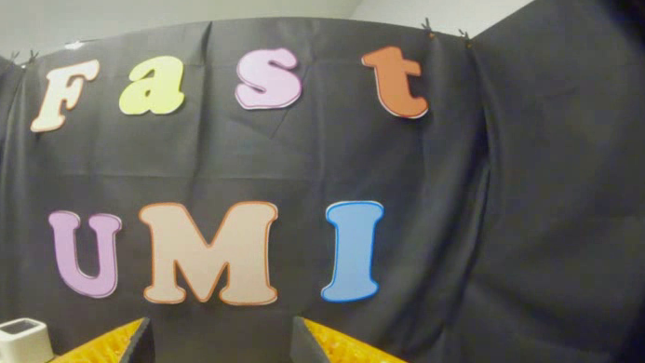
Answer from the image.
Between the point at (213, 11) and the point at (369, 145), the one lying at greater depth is the point at (213, 11).
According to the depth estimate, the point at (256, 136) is 81 cm from the camera.
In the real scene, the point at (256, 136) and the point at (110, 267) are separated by 61 cm, point to point.
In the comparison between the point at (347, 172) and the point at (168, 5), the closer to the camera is the point at (347, 172).
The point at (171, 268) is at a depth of 70 cm.
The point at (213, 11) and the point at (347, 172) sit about 158 cm from each other.
